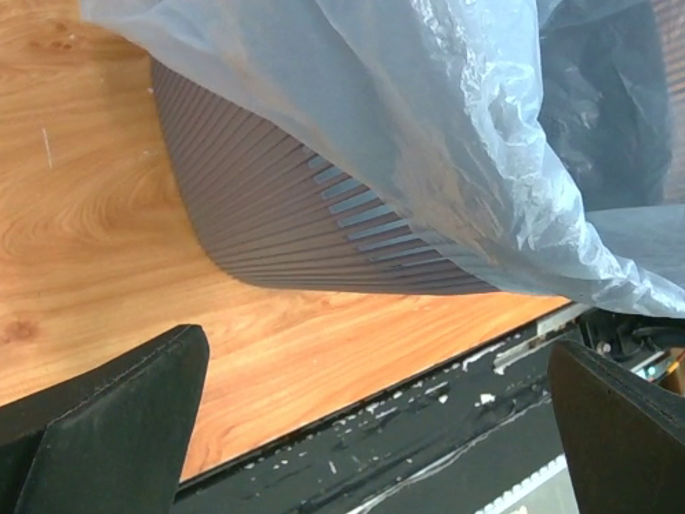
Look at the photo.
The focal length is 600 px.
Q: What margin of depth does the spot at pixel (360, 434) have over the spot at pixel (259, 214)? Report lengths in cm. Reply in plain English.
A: 14.5 centimeters more distance.
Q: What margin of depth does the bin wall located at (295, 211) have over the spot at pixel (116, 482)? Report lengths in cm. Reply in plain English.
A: 14.6 centimeters more distance.
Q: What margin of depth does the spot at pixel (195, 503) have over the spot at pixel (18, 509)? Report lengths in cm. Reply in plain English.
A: 29.2 centimeters more distance.
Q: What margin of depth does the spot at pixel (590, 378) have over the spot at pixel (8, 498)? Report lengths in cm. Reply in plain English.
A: 4.4 centimeters more distance.
